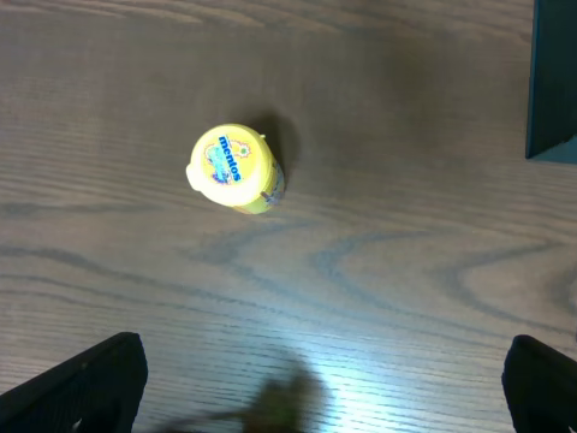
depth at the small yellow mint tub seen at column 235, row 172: 26 centimeters.
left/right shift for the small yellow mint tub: Left: 6 centimeters.
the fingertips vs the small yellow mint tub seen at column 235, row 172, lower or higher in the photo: Lower.
